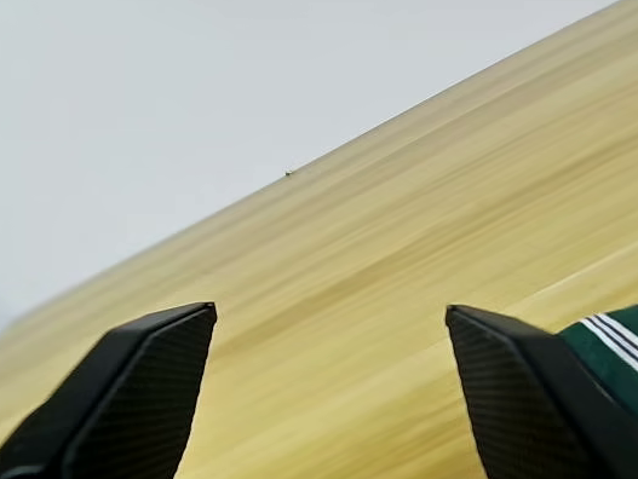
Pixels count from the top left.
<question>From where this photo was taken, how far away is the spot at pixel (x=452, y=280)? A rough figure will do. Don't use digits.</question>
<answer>Two hundred fifty-six millimetres</answer>
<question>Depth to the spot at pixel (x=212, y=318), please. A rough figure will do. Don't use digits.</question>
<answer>Ninety-seven millimetres</answer>
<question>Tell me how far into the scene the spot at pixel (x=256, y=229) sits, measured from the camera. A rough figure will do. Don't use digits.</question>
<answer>Five hundred twenty-seven millimetres</answer>
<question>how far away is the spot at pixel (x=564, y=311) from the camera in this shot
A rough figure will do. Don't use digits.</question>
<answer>One hundred ninety-five millimetres</answer>
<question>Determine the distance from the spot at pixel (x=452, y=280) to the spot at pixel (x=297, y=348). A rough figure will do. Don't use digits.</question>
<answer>One hundred twenty-one millimetres</answer>
